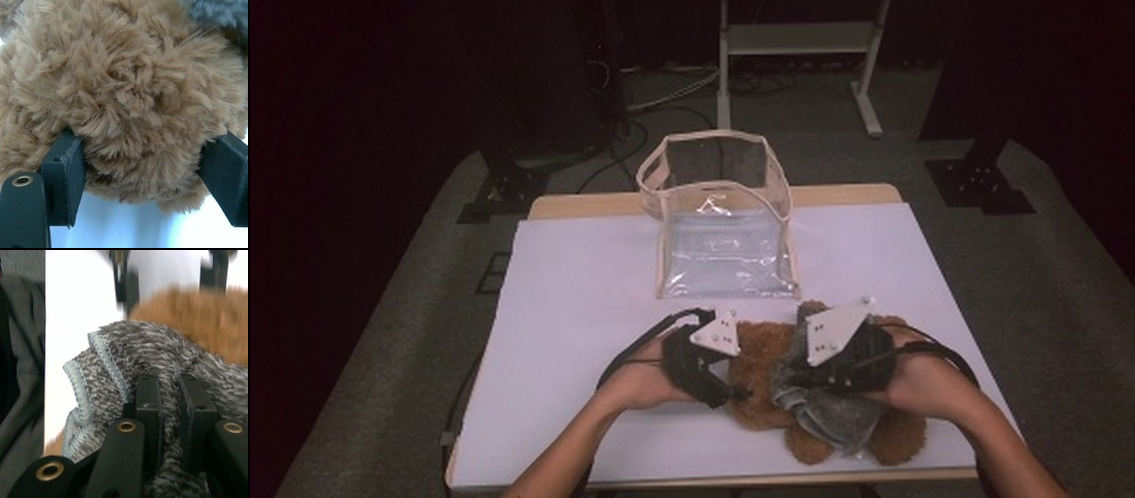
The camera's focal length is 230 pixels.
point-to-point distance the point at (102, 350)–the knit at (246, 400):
3 inches
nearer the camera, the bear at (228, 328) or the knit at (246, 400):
the knit
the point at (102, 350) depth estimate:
4 inches
